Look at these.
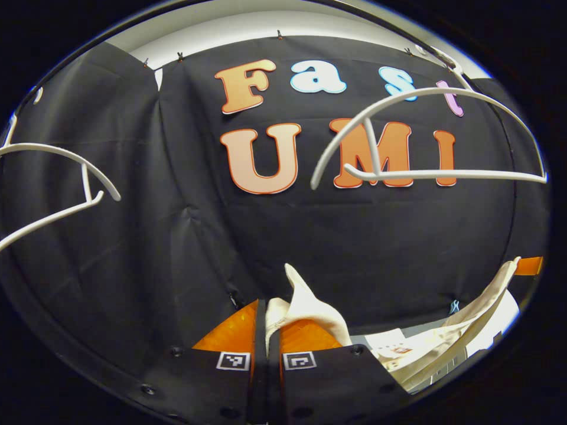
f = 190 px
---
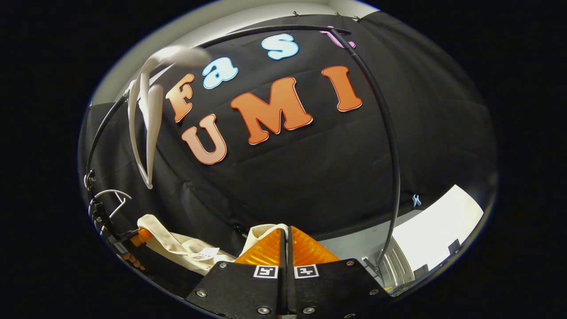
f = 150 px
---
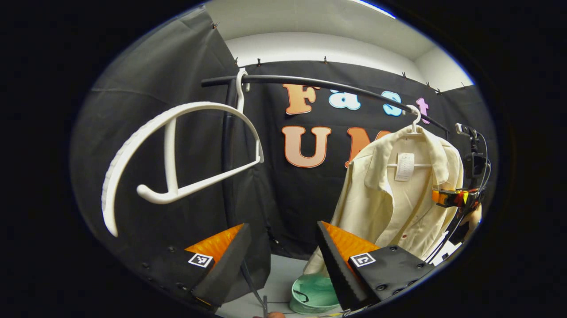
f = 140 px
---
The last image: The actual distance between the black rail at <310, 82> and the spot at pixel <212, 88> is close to twenty-five inches.
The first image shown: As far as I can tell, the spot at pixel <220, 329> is three inches from the camera.
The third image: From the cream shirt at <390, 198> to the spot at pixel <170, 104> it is thirty inches.
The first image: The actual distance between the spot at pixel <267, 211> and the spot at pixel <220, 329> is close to twenty-nine inches.
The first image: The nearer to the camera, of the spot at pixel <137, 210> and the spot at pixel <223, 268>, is the spot at pixel <137, 210>.
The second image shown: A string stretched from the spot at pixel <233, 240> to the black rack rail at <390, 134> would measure fifty inches.
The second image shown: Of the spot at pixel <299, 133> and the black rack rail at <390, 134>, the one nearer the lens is the black rack rail at <390, 134>.
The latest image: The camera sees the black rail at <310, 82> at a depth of nine inches.
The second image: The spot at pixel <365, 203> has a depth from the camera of thirty-five inches.
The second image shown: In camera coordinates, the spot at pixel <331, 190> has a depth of thirty-three inches.
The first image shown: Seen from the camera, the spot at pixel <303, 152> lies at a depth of twenty-eight inches.
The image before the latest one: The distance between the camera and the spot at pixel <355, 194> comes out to thirty-four inches.
